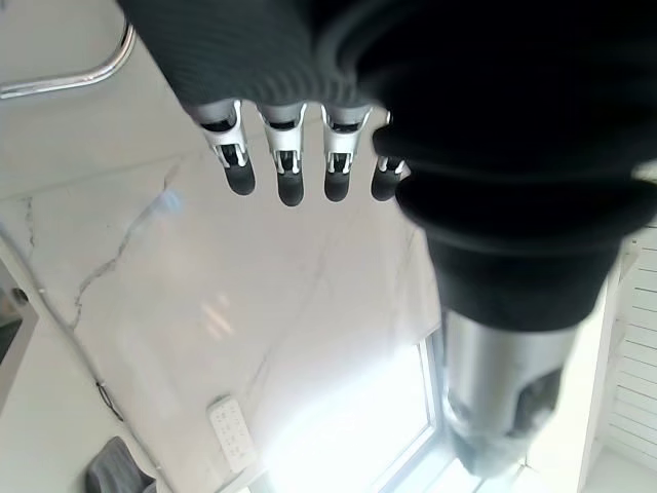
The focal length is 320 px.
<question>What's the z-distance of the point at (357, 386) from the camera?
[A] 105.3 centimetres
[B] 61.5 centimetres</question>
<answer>[A]</answer>
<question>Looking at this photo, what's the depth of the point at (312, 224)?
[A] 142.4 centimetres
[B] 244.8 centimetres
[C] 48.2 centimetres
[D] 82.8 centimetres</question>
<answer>[D]</answer>
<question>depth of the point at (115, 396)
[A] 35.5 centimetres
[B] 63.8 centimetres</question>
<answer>[B]</answer>
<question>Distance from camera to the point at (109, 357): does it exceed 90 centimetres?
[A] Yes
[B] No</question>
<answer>[B]</answer>
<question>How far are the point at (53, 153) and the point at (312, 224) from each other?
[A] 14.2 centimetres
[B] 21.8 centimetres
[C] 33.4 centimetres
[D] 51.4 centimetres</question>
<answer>[D]</answer>
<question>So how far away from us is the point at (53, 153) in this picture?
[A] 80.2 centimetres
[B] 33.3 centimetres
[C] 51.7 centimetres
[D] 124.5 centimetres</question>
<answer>[C]</answer>
